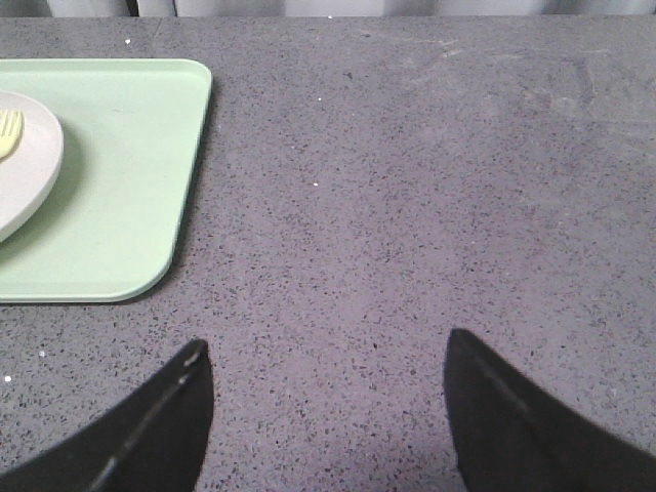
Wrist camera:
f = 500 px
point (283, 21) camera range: 0.554 metres
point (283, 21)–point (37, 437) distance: 0.455 metres
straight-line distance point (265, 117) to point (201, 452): 0.378 metres
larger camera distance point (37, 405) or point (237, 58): point (237, 58)
